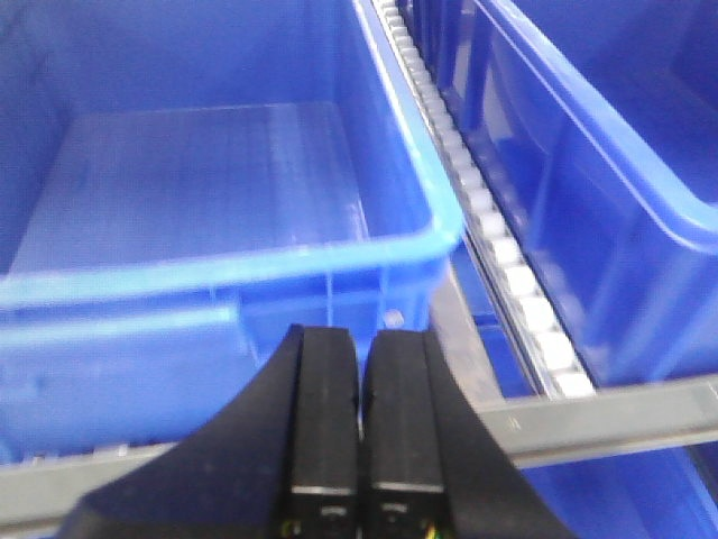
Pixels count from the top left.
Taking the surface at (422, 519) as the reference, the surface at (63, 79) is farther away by 507 mm.
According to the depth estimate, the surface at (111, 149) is 583 mm from the camera.
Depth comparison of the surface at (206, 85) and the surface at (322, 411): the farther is the surface at (206, 85).
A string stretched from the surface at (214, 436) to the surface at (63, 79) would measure 611 mm.
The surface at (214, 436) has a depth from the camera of 81 mm.
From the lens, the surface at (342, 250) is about 257 mm away.
